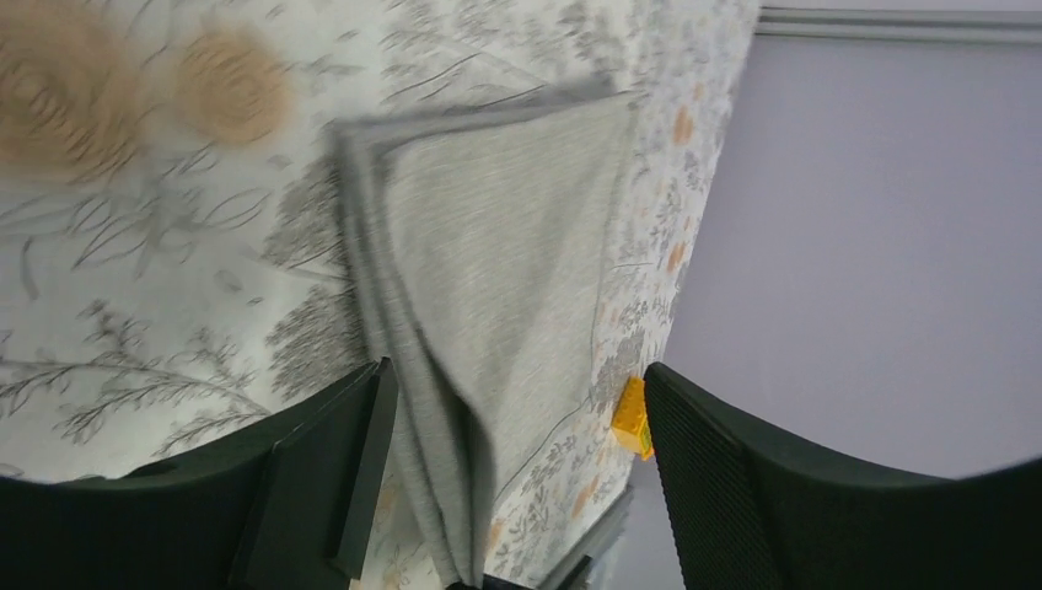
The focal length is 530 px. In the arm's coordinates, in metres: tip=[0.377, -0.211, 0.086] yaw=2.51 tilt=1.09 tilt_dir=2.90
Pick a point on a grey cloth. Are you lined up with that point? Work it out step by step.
Grey cloth: at (483, 191)
Where the gripper would land if it went straight down: (324, 299)
Offset right in the image: about 0.093 m
Offset up in the image: about 0.012 m
Image right, in the arm's axes = (cos(yaw), sin(yaw)) = (cos(2.51), sin(2.51)) = (-0.807, 0.590)
Image up, in the arm's axes = (-sin(yaw), cos(yaw)) = (-0.590, -0.807)
Move = offset right * image right + offset up * image up = 0.093 * (-0.807, 0.590) + 0.012 * (-0.590, -0.807) = (-0.082, 0.045) m
New position = tip + move = (0.377, -0.211) + (-0.082, 0.045) = (0.295, -0.166) m
Length of the move = sqrt((-0.082)^2 + 0.045^2) = 0.094 m
Lined up (within 0.02 m)? 0.094 >= 0.02, so no
